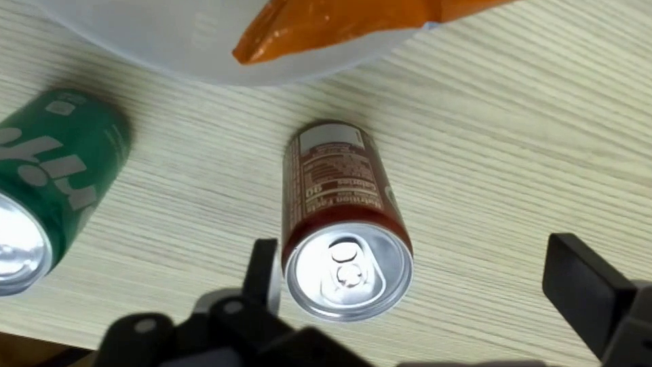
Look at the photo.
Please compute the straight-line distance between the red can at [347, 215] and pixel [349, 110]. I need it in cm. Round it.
The distance is about 10cm.

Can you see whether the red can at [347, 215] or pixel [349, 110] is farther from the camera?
Pixel [349, 110] sits farther back.

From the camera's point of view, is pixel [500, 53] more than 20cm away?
yes

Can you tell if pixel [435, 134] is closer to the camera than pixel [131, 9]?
no

